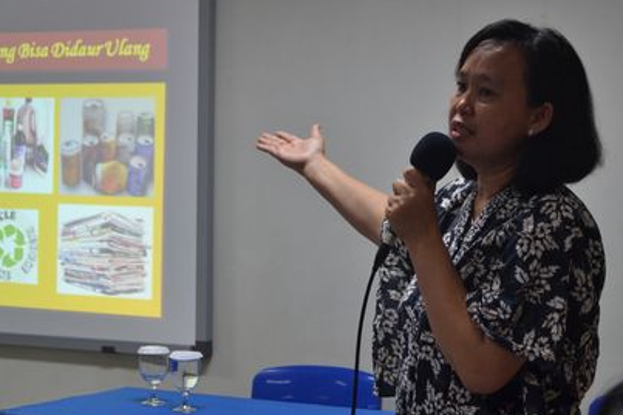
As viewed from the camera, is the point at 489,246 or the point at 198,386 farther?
the point at 198,386

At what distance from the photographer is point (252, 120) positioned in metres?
4.16

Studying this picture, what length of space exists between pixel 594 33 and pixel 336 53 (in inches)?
35.0

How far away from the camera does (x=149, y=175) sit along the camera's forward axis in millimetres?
4281

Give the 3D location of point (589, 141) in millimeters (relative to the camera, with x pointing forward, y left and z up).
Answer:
(1634, -394, 93)

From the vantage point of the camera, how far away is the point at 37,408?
3.06 meters

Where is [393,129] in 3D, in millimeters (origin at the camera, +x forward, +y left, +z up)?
(3955, -281, 267)

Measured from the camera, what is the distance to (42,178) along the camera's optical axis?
14.6 feet

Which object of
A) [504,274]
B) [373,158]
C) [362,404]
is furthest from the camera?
[373,158]

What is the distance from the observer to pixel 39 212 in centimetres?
445

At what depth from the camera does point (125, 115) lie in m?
4.32

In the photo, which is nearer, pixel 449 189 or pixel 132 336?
pixel 449 189

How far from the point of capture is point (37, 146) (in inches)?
176

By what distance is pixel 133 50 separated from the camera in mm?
4317

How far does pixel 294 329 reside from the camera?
4.14m

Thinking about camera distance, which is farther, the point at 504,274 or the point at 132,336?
the point at 132,336

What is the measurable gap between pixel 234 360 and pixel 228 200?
1.91 ft

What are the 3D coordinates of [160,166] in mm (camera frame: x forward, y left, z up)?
(4261, 559, 151)

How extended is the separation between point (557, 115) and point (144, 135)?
2836 mm

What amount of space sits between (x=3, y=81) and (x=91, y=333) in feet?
3.45

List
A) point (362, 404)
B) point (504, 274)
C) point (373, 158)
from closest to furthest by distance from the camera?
1. point (504, 274)
2. point (362, 404)
3. point (373, 158)

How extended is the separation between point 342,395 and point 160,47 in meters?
1.57

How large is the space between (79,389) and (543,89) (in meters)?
3.19
